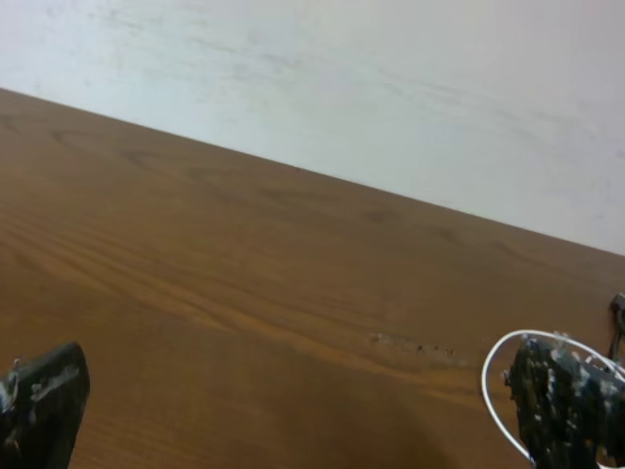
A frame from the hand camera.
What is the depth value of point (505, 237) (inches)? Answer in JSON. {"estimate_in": 22.2}
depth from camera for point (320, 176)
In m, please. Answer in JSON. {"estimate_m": 0.610}
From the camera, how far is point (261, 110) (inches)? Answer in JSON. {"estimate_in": 23.1}
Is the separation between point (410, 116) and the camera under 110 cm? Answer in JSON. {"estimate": true}
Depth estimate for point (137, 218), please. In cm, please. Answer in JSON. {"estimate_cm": 42.6}
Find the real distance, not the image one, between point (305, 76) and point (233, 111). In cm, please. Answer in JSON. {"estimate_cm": 11.5}
